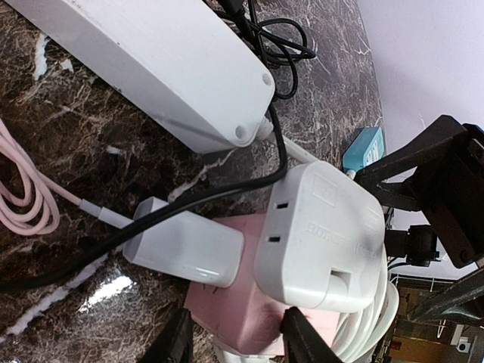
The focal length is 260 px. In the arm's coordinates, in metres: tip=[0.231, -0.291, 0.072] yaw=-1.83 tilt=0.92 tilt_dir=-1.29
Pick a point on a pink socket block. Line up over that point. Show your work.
Pink socket block: at (243, 318)
Going straight down, the gripper lands at: (241, 320)
Error right in the picture ≈ -0.002 m
Error up in the picture ≈ 0.004 m
Picture right, in the arm's axes = (cos(yaw), sin(yaw)) = (cos(-1.83), sin(-1.83)) = (-0.256, -0.967)
Picture up, in the arm's axes = (-sin(yaw), cos(yaw)) = (0.967, -0.256)
Move = error right × picture right + error up × picture up = -0.002 × (-0.256, -0.967) + 0.004 × (0.967, -0.256) = (0.004, 0.001) m
New position = tip + move = (0.231, -0.291) + (0.004, 0.001) = (0.235, -0.290) m
Distance to move = √(0.004² + 0.001²) = 0.004 m
Already lined up (within 0.02 m)? 0.004 < 0.02, so yes
